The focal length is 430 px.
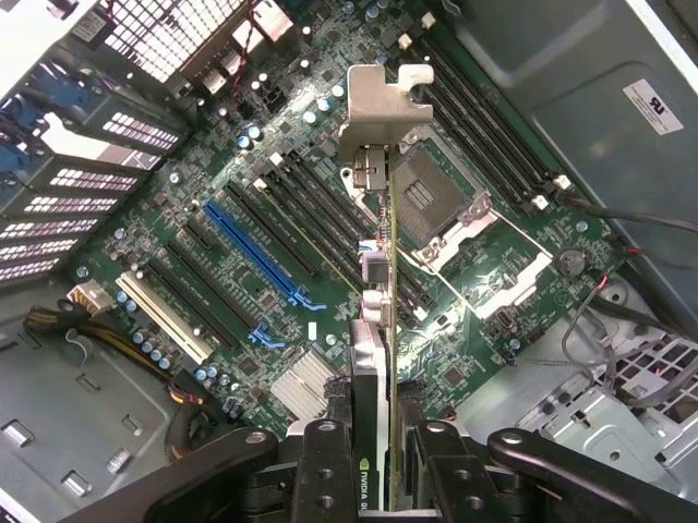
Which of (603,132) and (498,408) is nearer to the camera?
(603,132)

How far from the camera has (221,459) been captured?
0.307 feet

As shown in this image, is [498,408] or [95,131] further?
[498,408]

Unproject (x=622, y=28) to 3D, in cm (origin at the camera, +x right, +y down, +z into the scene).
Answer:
(11.9, -10.3, 18.4)

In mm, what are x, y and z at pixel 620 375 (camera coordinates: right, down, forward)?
(209, 83, 327)

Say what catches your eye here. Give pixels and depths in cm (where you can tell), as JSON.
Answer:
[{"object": "CPU socket", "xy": [436, 196], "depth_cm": 31.1}, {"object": "gpu", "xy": [372, 327]}]

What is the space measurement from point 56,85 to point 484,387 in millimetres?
339

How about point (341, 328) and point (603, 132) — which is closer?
point (603, 132)

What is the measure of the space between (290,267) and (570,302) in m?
0.214

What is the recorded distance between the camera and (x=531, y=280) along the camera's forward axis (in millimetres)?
271

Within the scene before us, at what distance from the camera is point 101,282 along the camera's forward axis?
1.047 feet

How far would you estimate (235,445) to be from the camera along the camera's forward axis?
0.329 ft

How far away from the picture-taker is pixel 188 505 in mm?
84

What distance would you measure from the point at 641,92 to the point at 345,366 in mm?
245

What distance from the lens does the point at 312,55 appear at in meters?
0.299

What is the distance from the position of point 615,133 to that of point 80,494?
13.52 inches

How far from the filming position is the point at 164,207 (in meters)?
0.312

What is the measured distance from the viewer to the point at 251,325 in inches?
12.70
